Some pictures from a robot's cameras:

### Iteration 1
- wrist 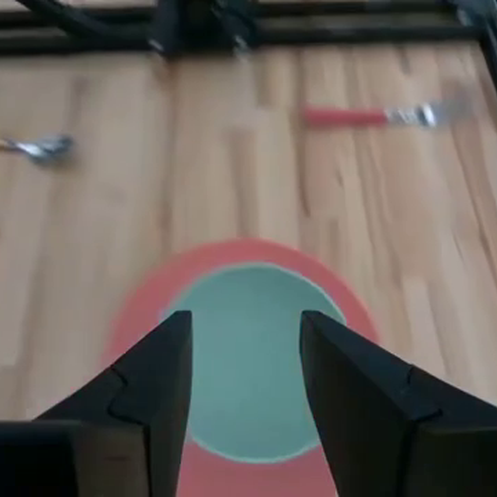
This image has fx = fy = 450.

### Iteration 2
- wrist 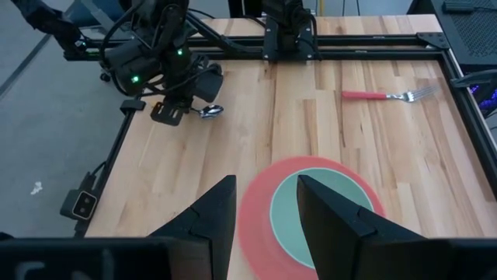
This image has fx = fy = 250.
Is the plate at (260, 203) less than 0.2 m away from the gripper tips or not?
No
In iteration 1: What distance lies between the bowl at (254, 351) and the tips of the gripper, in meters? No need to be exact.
0.29 m
